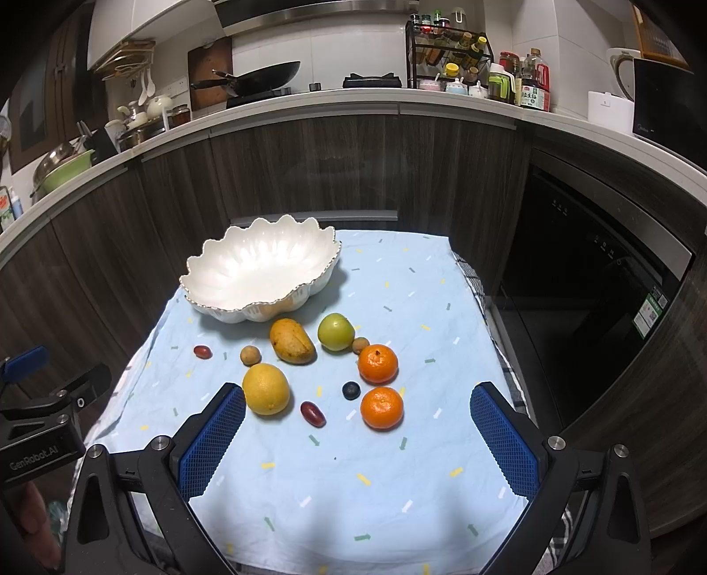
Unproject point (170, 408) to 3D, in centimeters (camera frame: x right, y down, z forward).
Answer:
(-24.9, 13.7, 28.0)

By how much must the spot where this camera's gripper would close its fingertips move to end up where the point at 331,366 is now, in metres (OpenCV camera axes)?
(-0.034, 0.041, 0.210)

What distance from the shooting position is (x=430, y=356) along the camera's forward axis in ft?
1.11

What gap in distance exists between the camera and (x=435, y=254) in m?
0.51

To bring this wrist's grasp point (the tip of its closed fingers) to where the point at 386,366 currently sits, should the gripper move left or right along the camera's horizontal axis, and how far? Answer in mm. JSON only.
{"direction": "right", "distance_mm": 31}

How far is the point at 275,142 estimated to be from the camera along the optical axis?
2.220 feet

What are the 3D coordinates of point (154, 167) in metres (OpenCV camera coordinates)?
(-0.749, -0.509, 0.695)

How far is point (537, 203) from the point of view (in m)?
0.61

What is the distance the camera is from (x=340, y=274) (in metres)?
0.49

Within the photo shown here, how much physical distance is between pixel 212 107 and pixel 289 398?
145.4 centimetres

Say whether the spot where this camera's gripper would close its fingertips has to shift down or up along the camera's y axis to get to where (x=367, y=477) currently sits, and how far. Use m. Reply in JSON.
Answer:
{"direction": "down", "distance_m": 0.132}

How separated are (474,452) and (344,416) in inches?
5.82

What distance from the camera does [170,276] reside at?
100.6cm

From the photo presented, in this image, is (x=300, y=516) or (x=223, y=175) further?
(x=223, y=175)

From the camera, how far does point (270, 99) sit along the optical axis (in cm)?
56.7

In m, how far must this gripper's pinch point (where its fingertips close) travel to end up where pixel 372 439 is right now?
0.17

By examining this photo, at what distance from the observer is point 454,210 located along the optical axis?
0.79 metres

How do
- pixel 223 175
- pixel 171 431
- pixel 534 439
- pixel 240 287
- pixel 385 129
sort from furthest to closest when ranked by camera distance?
pixel 223 175 > pixel 385 129 > pixel 240 287 > pixel 171 431 > pixel 534 439

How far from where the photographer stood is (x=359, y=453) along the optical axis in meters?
0.25

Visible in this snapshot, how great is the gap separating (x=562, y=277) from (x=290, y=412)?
0.68m

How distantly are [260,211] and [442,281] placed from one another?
2.200 feet

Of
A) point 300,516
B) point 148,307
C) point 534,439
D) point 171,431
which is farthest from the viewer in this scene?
point 148,307

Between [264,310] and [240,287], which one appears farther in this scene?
[240,287]

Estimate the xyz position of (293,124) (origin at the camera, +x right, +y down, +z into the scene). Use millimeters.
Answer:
(-184, -520, 641)

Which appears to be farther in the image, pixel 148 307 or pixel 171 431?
pixel 148 307

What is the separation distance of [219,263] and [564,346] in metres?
0.84
